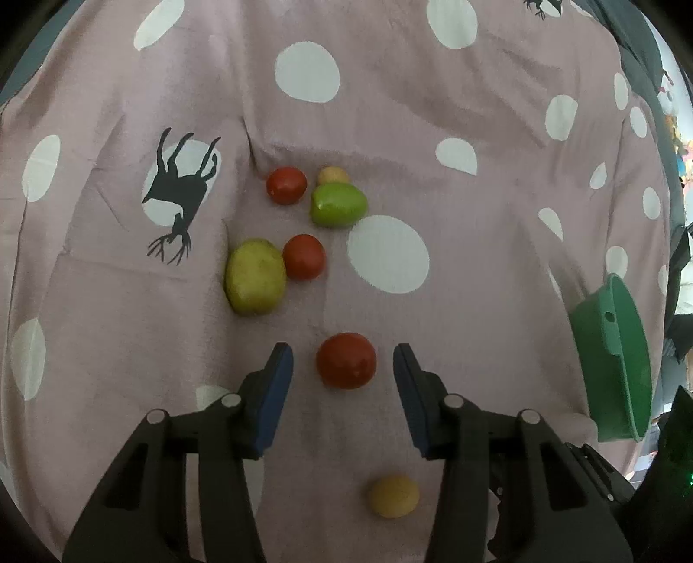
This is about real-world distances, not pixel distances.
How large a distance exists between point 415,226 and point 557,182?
31.0cm

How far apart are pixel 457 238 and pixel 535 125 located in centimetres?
21.1

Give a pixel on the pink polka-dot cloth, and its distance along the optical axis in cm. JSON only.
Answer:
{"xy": [390, 108], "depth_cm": 23.1}

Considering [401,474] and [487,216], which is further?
[487,216]

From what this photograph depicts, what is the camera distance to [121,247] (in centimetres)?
13.2

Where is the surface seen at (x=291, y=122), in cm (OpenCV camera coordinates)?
(-4.4, -12.7, 17.9)

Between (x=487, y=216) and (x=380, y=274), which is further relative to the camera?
(x=487, y=216)

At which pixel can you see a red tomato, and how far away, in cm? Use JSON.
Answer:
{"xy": [345, 360], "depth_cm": 12.5}

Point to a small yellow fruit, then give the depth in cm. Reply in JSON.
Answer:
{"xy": [333, 175], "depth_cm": 18.6}

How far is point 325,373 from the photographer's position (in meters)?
0.128

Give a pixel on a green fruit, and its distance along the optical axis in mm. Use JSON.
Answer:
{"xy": [339, 205], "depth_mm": 172}

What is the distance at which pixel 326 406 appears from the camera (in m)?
0.134

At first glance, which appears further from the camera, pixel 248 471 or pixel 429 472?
pixel 429 472

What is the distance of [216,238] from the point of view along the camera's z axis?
0.421 ft

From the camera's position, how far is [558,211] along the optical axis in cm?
32.2

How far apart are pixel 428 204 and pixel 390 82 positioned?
137mm

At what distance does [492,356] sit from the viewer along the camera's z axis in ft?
0.591

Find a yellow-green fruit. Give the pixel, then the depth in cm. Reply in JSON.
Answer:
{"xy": [256, 277], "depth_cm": 12.7}

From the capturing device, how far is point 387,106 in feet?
0.751

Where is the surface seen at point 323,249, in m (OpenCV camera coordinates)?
(-0.015, -0.021, 0.164)

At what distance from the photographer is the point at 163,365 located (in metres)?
0.117

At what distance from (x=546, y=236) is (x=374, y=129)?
0.813 ft
